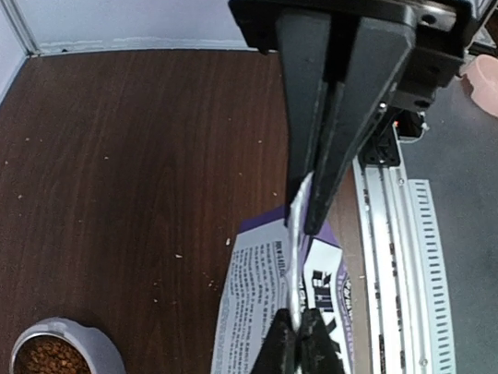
Q1. Operator check: the white bowl at pixel 99,351 left or right of TCP?
A1. Left.

Q2. Please estimate how far the white bowl at pixel 99,351 lies ahead of the gripper tips along its pointing axis.
A2. 8.7cm.

